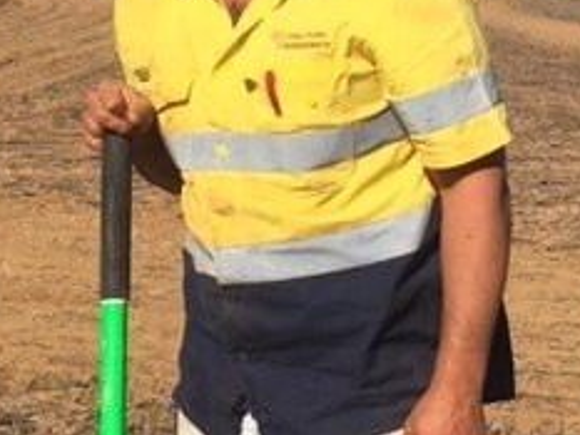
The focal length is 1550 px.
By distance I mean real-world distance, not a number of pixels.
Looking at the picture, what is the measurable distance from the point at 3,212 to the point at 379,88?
7303mm

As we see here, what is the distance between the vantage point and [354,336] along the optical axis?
2.43 m

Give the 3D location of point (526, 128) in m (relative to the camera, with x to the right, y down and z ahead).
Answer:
(2.20, -0.84, 14.60)

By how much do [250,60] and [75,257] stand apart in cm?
601

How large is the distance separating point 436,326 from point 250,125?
0.44 metres

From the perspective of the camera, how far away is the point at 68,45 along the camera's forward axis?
21.4 meters

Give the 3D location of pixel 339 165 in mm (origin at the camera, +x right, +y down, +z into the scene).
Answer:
(75, -79, 2355)

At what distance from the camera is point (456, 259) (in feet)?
7.64

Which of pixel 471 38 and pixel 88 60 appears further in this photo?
pixel 88 60

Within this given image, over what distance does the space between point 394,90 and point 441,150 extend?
4.4 inches

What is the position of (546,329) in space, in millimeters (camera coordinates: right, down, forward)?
(1179, 515, 7257)

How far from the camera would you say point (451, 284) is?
234 cm

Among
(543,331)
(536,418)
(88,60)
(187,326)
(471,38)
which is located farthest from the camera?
(88,60)

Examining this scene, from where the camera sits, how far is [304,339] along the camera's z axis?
2.46 meters

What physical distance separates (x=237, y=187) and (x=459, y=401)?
48 centimetres

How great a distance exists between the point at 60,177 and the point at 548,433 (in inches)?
223

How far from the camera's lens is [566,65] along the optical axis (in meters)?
22.5

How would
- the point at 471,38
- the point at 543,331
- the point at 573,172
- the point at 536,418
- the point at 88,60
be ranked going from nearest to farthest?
1. the point at 471,38
2. the point at 536,418
3. the point at 543,331
4. the point at 573,172
5. the point at 88,60

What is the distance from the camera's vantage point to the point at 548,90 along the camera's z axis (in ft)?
60.2

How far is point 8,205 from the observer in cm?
960

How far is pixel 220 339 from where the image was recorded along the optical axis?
8.51 ft

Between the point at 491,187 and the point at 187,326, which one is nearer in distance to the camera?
the point at 491,187
